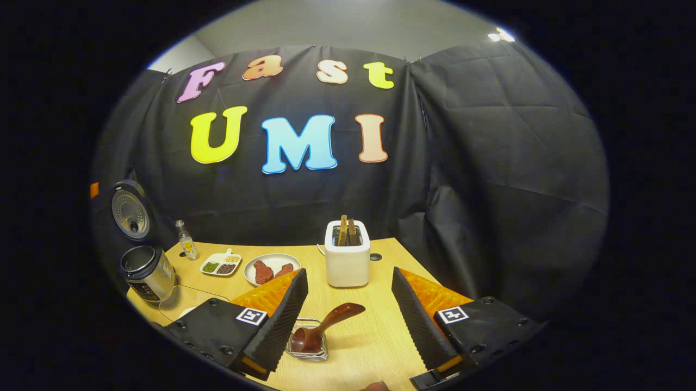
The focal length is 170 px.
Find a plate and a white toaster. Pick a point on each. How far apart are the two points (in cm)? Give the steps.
Plate: pixel (274, 259), depth ≈ 57.3 cm
White toaster: pixel (346, 257), depth ≈ 41.2 cm
Offset across the image ≈ 28.9 cm
Depth offset = 57.3 - 41.2 = 16.1 cm
Total distance = √(offset across the image² + depth offset²) = √(28.9² + 16.1²) = 33.1 cm
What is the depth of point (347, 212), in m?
0.915
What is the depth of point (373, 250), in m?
0.677
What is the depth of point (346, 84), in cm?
78.8
